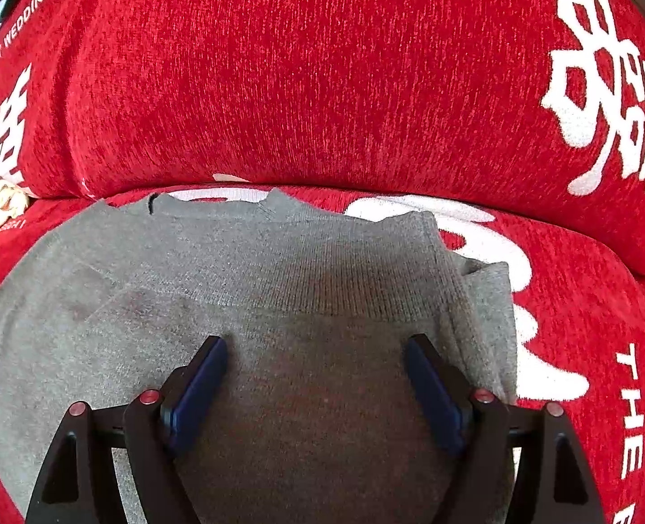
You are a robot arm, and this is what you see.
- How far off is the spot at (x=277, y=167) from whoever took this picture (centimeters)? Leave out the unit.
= 20.7
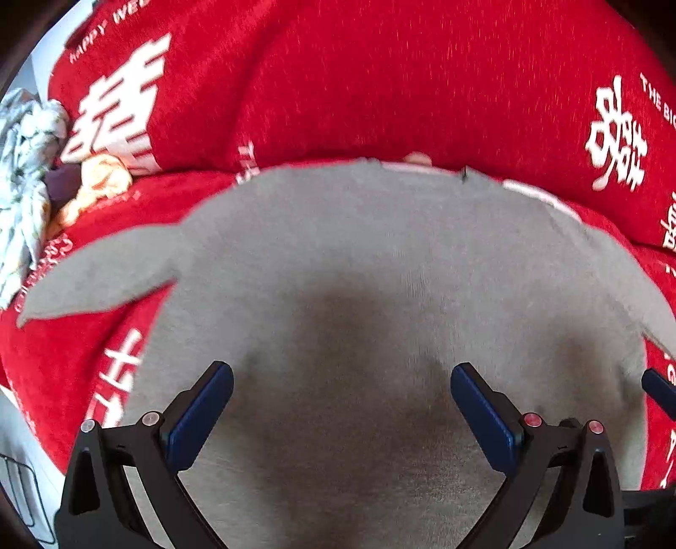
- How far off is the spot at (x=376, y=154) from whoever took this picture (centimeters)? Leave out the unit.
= 31.7
